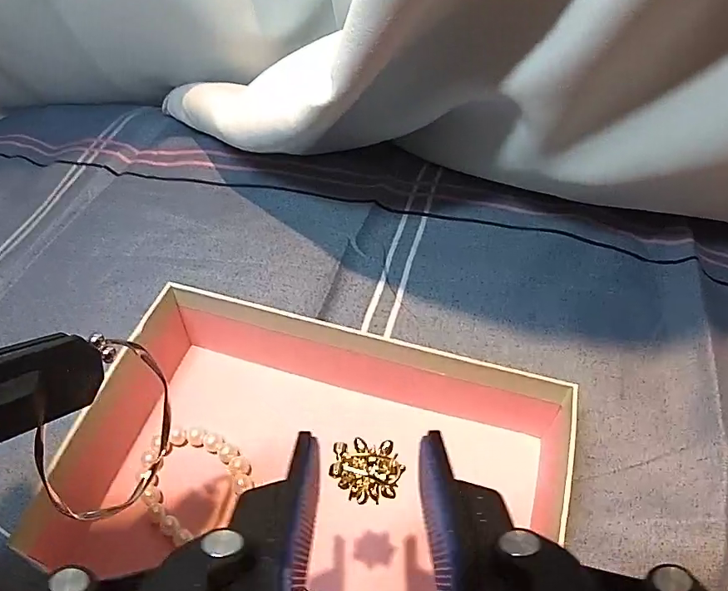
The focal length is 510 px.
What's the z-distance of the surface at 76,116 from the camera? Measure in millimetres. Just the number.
473
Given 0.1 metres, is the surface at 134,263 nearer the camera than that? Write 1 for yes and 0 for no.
0
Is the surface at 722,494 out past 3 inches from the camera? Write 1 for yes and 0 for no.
1
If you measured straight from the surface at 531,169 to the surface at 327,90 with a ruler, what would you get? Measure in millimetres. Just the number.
130
